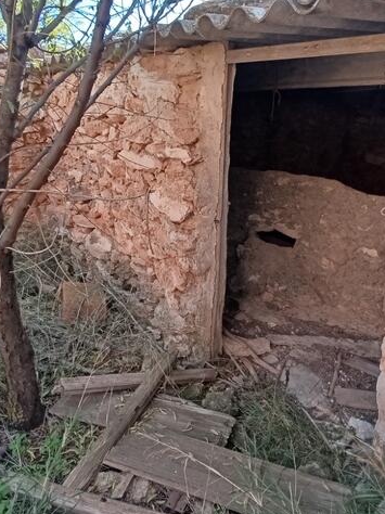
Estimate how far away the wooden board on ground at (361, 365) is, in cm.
326.0
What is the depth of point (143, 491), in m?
2.242
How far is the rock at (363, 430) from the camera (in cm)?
259.8
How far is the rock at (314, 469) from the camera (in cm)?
232.3
